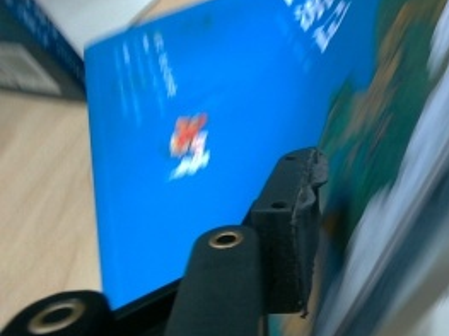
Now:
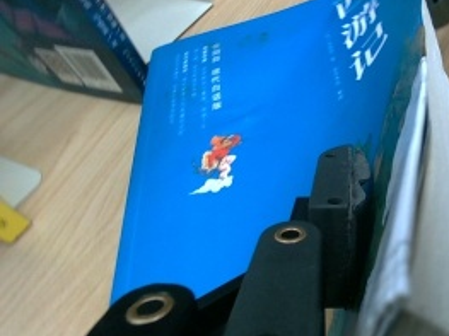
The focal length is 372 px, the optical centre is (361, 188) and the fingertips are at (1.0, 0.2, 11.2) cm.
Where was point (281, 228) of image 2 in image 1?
[217, 233]
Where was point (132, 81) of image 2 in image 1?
[70, 78]
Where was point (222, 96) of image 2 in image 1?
[175, 81]
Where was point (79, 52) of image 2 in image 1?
[8, 52]
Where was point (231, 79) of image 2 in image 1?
[180, 64]
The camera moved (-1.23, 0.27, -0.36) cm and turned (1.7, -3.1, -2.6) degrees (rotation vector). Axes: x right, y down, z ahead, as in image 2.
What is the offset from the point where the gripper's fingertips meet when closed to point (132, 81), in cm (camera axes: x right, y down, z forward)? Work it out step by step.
In image 1: (70, 78)
Lens distortion: small
Without the rotation = (70, 78) rotated by (-1.7, 3.1, 2.6) degrees = (108, 82)
Disparity in x = 108 − 132 = -24 px
Pixels from centre = 108 − 361 = -253 px
Depth = (focal length × move right − pixels from centre × move ahead) / disparity = (372 × (-1.23) − (-253) × (-0.36)) / (-24) = (-457.56 − 91.08) / (-24) = -548.64 / (-24) = 22.9 cm
Right of the camera ≈ -14.3 cm
Down from the camera ≈ -6.7 cm
From the fingertips = (right, down, depth) − fingertips = (-14.3, -6.7, 22.9) − (1.0, 0.2, 11.2) = (-15.3, -6.9, 11.7) cm
If I closed now, would that point be between the fingertips? no
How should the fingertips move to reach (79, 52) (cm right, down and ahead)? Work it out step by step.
In image 1: (8, 52)
Lens distortion: small
Without the rotation = (8, 52) rotated by (-1.7, 3.1, 2.6) degrees = (54, 56)
Disparity in x = 54 − 79 = -25 px
Pixels from centre = 54 − 361 = -307 px
Depth = (focal length × move right − pixels from centre × move ahead) / disparity = (372 × (-1.23) − (-307) × (-0.36)) / (-25) = (-457.56 − 110.52) / (-25) = -568.08 / (-25) = 22.7 cm
Right of the camera ≈ -17.4 cm
Down from the camera ≈ -8.5 cm
From the fingertips = (right, down, depth) − fingertips = (-17.4, -8.5, 22.7) − (1.0, 0.2, 11.2) = (-18.4, -8.7, 11.5) cm
If I closed now, would that point be between the fingertips? no
